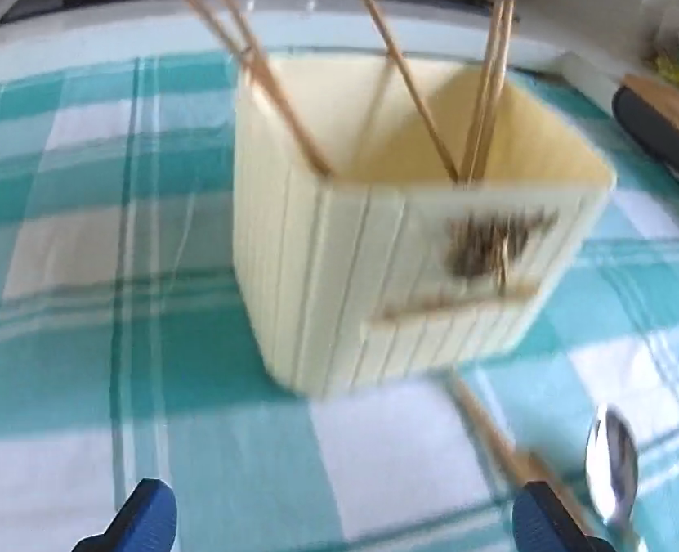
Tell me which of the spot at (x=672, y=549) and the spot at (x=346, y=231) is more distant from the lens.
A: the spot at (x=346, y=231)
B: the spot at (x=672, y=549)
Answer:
B: the spot at (x=672, y=549)
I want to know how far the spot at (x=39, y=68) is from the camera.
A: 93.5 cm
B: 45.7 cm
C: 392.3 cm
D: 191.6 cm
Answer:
B: 45.7 cm
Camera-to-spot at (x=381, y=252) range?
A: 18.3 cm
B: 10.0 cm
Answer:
A: 18.3 cm
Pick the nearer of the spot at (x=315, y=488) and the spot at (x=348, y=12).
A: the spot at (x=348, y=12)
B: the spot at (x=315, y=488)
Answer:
B: the spot at (x=315, y=488)
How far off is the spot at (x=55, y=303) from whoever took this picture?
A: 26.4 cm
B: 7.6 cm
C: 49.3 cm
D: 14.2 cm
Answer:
A: 26.4 cm
